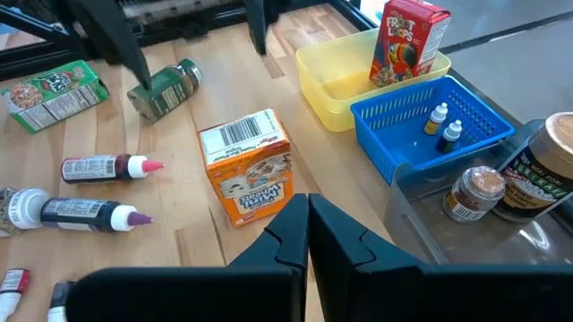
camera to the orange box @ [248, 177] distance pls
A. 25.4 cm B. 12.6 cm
A
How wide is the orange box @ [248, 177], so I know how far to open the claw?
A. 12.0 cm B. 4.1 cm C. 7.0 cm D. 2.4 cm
C
